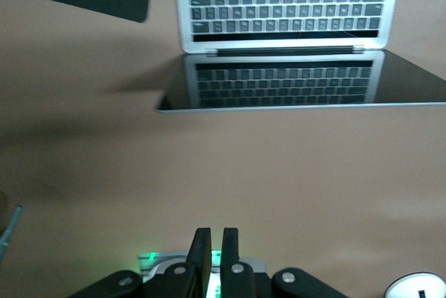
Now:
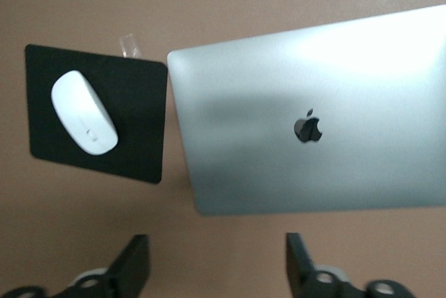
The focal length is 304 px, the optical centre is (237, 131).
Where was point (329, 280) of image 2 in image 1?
on the gripper
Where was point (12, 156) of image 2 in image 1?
out of view
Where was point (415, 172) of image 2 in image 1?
[362, 23]
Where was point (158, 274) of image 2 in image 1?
[136, 114]
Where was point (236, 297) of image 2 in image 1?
[208, 132]
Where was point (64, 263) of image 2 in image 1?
[34, 106]
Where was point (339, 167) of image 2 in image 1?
[308, 14]
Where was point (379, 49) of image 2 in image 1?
out of view
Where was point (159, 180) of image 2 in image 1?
[144, 19]
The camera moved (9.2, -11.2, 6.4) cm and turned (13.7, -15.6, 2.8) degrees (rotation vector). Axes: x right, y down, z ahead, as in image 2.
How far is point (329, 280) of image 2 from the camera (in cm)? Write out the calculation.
In image 1: it moves with the camera, so can't triangulate
Depth by eye ≈ 10.8 cm
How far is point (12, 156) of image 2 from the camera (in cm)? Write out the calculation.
In image 1: out of view, so can't triangulate
Depth by eye ≈ 44.9 cm
